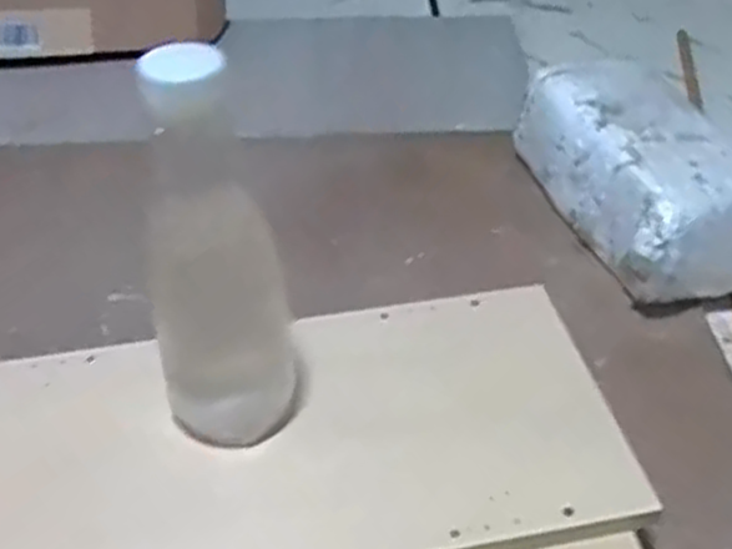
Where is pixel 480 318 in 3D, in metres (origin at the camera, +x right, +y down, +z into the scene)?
(0.080, 0.031, 0.647)

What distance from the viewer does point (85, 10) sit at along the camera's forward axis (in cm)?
104.0

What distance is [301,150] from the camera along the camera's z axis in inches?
39.00

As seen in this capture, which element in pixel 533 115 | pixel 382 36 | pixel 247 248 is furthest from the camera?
pixel 382 36

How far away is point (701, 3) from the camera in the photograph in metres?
1.202

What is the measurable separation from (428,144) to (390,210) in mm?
122

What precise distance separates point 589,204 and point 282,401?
0.346 metres

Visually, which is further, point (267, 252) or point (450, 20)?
point (450, 20)

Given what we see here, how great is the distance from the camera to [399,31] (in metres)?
1.148

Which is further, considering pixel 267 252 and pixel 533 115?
pixel 533 115

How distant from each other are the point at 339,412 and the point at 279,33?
674 mm

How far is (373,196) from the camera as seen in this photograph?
844 mm

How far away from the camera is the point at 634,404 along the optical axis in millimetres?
661

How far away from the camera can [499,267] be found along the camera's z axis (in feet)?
2.585

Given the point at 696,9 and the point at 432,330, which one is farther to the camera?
the point at 696,9

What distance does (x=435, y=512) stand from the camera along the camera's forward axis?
58.7cm

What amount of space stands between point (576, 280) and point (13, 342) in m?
0.454

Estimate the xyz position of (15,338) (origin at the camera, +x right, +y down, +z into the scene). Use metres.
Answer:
(-0.271, 0.050, 0.738)

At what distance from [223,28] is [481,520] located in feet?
2.548

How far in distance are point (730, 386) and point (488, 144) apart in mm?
344

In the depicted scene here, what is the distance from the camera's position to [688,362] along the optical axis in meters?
0.702

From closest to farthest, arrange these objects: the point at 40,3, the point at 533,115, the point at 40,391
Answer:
the point at 40,391
the point at 533,115
the point at 40,3

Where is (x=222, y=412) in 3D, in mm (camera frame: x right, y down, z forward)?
(-84, 80, 550)
